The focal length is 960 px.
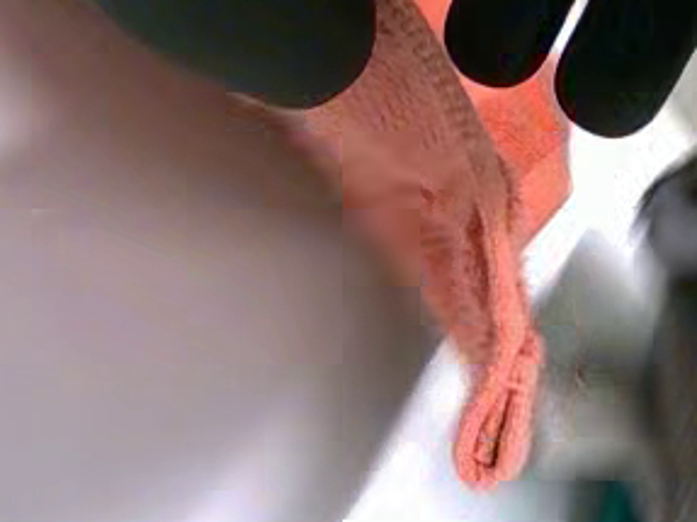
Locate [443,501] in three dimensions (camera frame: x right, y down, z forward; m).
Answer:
(0.025, 0.061, 0.251)

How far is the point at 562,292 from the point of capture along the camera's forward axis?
0.344m

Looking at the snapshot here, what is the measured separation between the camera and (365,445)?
0.244 m

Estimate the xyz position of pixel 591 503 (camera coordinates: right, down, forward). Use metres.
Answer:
(0.074, 0.073, 0.290)

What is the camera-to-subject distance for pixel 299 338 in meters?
0.248

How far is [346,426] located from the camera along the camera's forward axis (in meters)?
0.244

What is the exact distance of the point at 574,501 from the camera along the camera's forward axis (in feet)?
0.934

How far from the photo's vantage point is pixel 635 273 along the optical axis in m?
0.394

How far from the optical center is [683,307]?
187 mm

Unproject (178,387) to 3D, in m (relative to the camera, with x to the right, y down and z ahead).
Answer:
(-0.036, 0.027, 0.218)

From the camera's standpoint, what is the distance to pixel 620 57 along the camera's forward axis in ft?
0.416

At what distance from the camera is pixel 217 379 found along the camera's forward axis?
225mm
